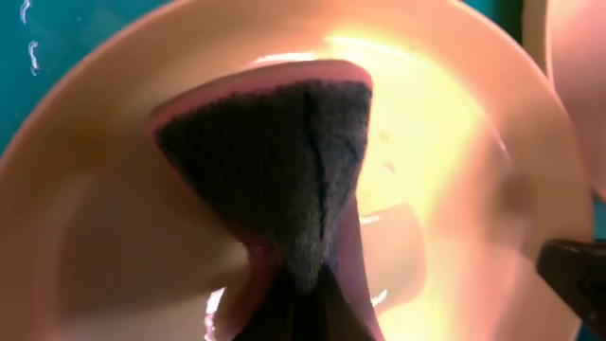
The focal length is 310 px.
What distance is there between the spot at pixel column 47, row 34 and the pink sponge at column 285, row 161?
approx 7.2 cm

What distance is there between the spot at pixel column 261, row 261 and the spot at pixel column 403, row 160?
approx 5.8 cm

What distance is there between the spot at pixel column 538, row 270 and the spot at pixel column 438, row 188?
approx 4.9 cm

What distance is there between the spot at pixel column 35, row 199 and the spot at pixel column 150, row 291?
approx 3.9 cm

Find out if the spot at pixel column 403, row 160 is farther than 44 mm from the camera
Yes.

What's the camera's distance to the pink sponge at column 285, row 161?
Estimated at 8.8 cm.

